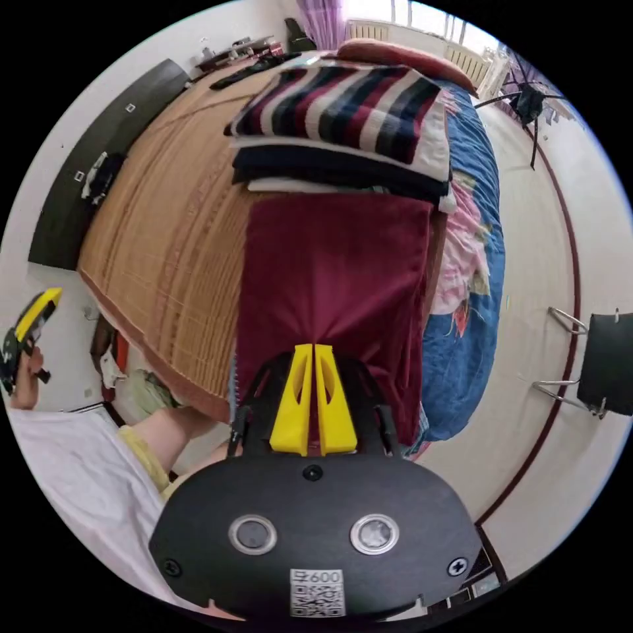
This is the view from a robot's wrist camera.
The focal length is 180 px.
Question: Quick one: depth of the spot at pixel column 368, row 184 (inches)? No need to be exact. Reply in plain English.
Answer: About 11 inches.

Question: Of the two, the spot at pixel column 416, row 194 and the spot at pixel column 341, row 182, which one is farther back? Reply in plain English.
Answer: The spot at pixel column 341, row 182 is the more distant one.

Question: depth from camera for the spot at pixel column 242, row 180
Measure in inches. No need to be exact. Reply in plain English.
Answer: Roughly 14 inches from the viewpoint.

